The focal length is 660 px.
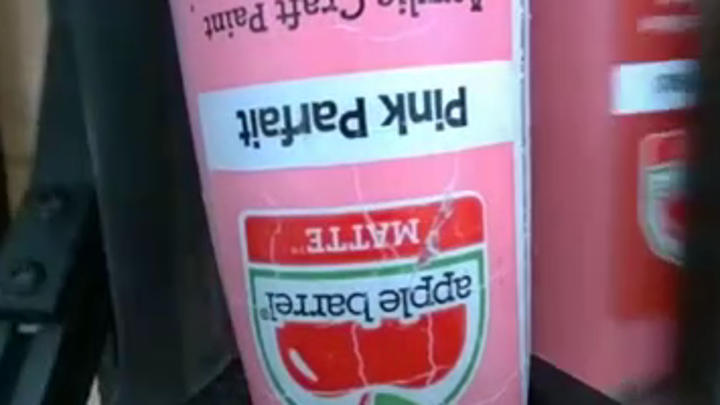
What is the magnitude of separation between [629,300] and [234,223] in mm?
90

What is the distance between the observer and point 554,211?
131mm

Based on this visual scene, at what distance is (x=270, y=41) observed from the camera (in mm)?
70

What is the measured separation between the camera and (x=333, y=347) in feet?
0.243

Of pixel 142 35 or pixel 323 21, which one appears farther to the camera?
pixel 142 35

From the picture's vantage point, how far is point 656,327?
13.6 cm

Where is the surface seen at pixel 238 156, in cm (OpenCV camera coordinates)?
(-1.4, -0.5, 7.4)

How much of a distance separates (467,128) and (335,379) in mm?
32

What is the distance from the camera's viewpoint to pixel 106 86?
14.4 centimetres

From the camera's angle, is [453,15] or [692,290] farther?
[692,290]

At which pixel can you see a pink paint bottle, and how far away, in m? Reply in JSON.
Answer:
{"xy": [362, 203], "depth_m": 0.071}

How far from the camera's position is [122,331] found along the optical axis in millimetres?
146

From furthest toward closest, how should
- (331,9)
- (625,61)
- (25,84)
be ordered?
(25,84), (625,61), (331,9)

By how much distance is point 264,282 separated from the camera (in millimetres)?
76

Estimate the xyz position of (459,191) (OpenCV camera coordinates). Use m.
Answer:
(0.011, -0.001, 0.073)

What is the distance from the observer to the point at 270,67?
0.231 ft

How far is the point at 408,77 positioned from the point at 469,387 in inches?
1.43
